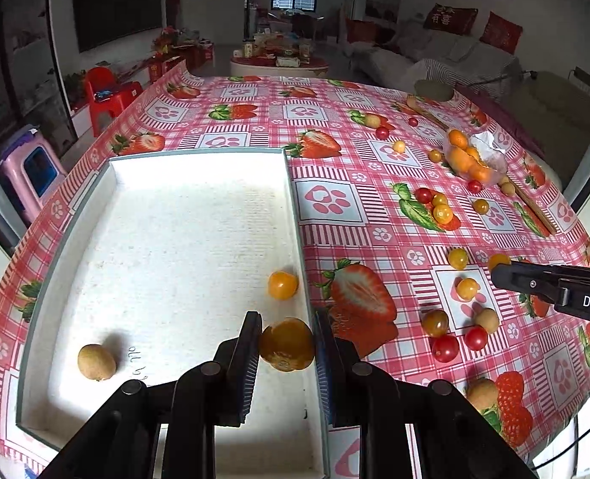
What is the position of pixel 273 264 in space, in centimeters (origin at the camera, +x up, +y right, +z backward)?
(-2.0, -1.8, -21.2)

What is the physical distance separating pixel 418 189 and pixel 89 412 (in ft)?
1.271

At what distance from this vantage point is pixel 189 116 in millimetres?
405

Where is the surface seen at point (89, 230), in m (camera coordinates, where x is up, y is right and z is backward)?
(0.011, -0.205, -0.205)

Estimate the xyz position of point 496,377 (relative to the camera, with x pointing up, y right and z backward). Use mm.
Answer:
(-118, 178, -155)

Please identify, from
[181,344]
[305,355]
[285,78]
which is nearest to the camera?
[305,355]

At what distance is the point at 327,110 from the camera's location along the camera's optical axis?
452 mm

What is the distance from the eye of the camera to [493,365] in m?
0.163

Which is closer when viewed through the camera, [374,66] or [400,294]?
[400,294]

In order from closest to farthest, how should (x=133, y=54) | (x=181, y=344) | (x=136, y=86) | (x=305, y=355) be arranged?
(x=305, y=355)
(x=181, y=344)
(x=136, y=86)
(x=133, y=54)

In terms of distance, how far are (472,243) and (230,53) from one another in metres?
4.595

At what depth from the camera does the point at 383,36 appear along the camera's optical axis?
2.659m

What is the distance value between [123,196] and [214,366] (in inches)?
10.29

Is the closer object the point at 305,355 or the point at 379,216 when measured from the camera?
the point at 305,355

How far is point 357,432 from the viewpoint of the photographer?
0.438 feet

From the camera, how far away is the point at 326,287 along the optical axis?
206mm

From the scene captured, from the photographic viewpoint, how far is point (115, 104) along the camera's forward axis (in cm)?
135.5

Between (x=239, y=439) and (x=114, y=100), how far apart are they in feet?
6.699

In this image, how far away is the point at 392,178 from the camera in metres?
0.319

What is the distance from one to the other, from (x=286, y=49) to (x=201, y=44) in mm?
2330

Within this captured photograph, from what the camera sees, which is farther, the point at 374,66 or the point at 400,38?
the point at 400,38

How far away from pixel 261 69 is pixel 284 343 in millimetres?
1806

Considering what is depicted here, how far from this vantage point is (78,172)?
0.702 ft
